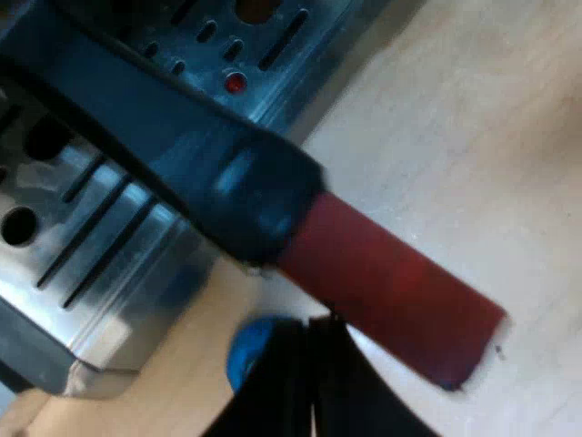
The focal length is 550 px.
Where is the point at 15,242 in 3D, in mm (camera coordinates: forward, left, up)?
(243, 123, -5)

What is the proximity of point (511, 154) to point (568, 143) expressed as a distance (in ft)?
0.11

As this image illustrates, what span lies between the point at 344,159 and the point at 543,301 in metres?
0.14

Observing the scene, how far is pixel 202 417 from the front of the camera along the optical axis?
28.8 cm

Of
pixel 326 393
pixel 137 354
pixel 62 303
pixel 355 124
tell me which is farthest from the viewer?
pixel 355 124

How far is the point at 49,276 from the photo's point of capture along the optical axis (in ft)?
0.79

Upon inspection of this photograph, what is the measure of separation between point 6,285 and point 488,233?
243 mm

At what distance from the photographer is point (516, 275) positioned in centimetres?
30.7

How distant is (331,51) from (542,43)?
14.1 cm

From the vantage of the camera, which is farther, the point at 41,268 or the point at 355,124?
the point at 355,124

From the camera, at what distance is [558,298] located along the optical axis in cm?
30.6

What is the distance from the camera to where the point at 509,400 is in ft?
0.97

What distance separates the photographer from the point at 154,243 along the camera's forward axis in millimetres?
250

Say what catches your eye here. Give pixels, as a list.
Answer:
- handle (255, 191)

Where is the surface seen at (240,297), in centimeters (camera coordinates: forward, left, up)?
(29.8, 3.1, -3.5)

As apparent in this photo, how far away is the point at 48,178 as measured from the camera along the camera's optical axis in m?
0.25

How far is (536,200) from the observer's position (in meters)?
0.31

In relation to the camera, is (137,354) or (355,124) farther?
(355,124)
